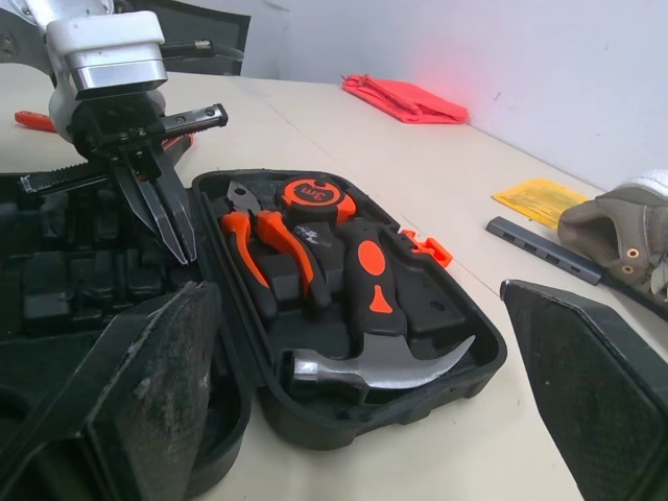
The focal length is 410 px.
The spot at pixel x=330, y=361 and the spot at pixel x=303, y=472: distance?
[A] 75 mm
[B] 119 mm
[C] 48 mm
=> C
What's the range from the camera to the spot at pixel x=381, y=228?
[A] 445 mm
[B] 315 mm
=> B
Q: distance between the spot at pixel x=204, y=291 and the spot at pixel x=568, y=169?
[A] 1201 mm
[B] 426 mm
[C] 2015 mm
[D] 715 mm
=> D
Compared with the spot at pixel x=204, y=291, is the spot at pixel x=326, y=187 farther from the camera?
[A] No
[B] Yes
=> B
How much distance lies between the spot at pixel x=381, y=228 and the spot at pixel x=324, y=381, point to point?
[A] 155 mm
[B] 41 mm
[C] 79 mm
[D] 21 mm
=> A
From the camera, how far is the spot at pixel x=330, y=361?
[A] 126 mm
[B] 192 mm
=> B
